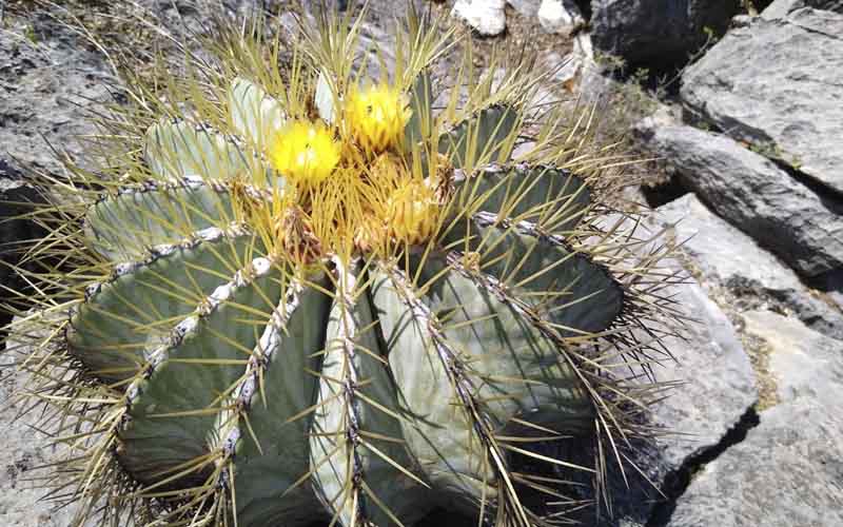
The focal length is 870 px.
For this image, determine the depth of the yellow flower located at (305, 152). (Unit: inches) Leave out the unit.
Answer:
18.7
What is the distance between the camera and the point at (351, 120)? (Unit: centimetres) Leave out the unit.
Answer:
50.7
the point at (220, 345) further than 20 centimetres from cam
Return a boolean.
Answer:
True
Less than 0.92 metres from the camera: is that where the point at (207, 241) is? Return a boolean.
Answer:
True
